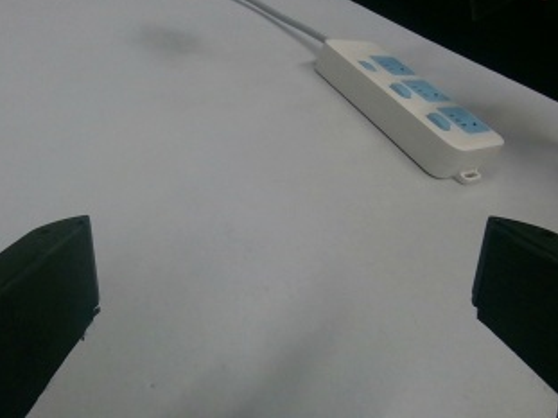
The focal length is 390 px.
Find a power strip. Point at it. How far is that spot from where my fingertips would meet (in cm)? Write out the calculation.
Where the fingertips would meet: pixel (282, 228), depth ≈ 11.4 cm
Power strip: pixel (433, 128), depth ≈ 28.4 cm
Ahead = object depth - fingertip depth = 28.4 - 11.4 = 17.0 cm
Right of the fingertips ≈ 12.5 cm
Down from the fingertips ≈ -6.2 cm
Total distance = √(ahead² + right² + down²) = √(17.0² + 12.5² + (-6.2)²) = 22.0 cm
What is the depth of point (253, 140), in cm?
26.4
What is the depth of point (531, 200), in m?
0.306
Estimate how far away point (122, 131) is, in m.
0.236
